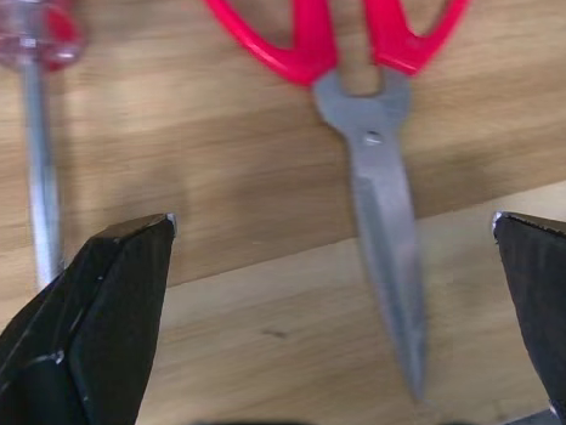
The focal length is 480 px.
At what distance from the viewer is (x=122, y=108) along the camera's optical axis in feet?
0.413

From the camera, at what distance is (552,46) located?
138 millimetres

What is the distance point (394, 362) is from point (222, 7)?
0.338 ft

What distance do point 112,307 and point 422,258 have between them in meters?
0.079

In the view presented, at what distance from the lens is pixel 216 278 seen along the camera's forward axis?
0.392ft

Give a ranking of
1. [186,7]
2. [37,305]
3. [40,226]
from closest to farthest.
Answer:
[37,305] → [40,226] → [186,7]

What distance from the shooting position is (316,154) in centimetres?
12.7

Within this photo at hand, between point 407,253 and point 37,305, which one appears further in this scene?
point 407,253

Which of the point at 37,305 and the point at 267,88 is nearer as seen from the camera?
the point at 37,305

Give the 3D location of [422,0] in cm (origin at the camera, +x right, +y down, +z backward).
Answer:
(4.1, -6.3, -13.8)

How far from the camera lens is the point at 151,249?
3.63 inches

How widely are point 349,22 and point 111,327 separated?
105 millimetres

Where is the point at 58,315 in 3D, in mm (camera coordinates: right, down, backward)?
(-31, 14, -67)

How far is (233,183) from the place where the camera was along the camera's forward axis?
0.124 m

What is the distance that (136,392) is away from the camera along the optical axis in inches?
3.23

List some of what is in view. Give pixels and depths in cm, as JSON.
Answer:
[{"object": "red scissors", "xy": [311, 6], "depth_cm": 13.0}]

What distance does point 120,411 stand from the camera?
7.5cm

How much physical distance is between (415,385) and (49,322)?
0.283ft
